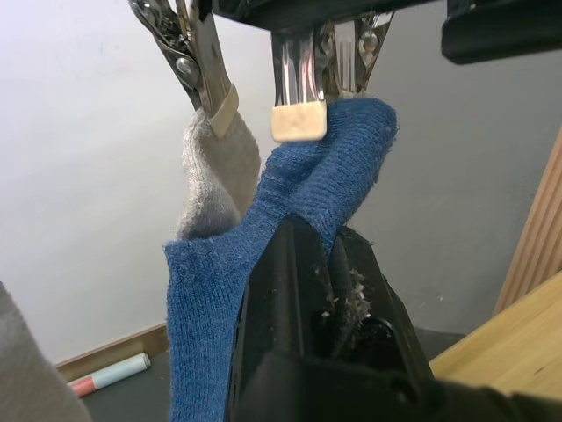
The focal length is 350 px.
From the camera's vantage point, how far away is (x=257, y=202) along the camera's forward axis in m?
0.113

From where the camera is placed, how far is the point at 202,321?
0.336 feet

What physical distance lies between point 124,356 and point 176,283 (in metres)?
0.941

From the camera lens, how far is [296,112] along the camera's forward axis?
10.6cm

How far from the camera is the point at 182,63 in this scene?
0.119 meters

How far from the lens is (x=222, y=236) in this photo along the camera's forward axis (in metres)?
0.113

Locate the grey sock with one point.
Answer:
(215,176)

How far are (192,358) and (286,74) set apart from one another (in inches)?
3.59

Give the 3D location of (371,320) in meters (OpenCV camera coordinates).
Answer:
(0.017, 0.020, 0.063)

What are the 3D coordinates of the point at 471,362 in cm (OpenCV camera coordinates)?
(13.8, 10.9, 24.4)

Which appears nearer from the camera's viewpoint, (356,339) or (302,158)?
(356,339)

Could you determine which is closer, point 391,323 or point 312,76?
point 391,323

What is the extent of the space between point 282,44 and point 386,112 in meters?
0.039

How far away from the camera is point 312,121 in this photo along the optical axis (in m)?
0.104

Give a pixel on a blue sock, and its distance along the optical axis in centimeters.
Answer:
(299, 190), 10.1 centimeters

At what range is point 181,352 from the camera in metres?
0.103

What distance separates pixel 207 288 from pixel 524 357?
244 mm

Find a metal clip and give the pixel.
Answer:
(299, 88)

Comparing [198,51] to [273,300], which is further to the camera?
[198,51]

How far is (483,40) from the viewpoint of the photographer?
0.274 feet
